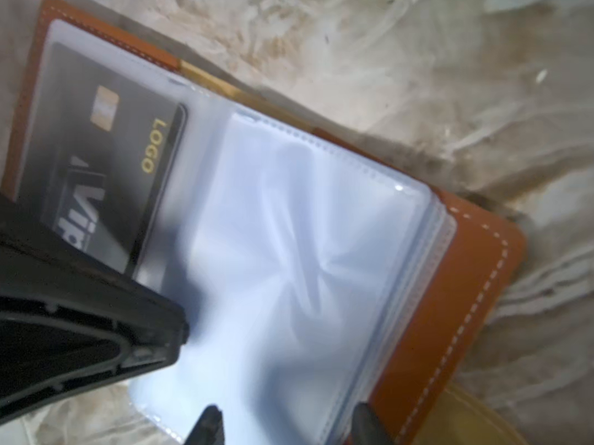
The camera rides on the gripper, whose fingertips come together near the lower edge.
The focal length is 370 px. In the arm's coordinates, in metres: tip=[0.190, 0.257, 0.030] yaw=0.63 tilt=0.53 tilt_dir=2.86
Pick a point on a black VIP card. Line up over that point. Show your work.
Black VIP card: at (107, 128)
Spot straight below the gripper: (298, 414)
Offset right in the image: about -0.063 m
Offset up in the image: about 0.075 m
Image right, in the arm's axes = (cos(yaw), sin(yaw)) = (cos(0.63), sin(0.63)) = (0.808, 0.589)
Image up, in the arm's axes = (-sin(yaw), cos(yaw)) = (-0.589, 0.808)
Move = offset right * image right + offset up * image up = -0.063 * (0.808, 0.589) + 0.075 * (-0.589, 0.808) = (-0.095, 0.023) m
Goal = tip + move = (0.190, 0.257) + (-0.095, 0.023) = (0.095, 0.280) m
Length of the move = sqrt((-0.095)^2 + 0.023^2) = 0.098 m
Lined up to begin with (within 0.02 m)? 0.098 >= 0.02, so no
